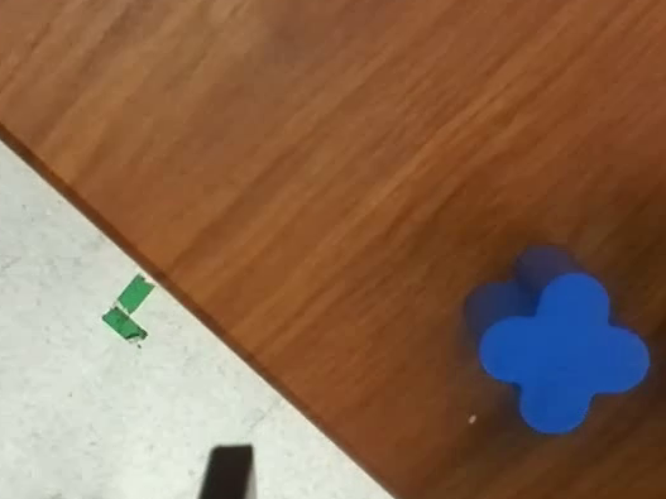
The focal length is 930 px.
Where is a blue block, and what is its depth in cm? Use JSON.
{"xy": [555, 349], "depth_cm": 23.4}
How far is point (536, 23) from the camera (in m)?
0.246
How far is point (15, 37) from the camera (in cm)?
25.1
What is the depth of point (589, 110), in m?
0.253
